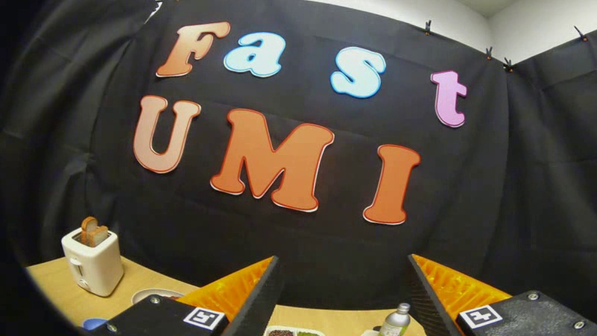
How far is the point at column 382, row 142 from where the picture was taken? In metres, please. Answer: The camera is 0.776 metres from the point at column 382, row 142.
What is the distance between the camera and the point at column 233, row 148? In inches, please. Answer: I'd estimate 30.7 inches.
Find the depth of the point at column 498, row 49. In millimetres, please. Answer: Somewhere near 1245 millimetres.
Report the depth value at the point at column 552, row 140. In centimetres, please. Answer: It's about 52.2 centimetres away.
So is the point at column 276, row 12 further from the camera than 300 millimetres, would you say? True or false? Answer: True
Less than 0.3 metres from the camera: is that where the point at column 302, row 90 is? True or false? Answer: False
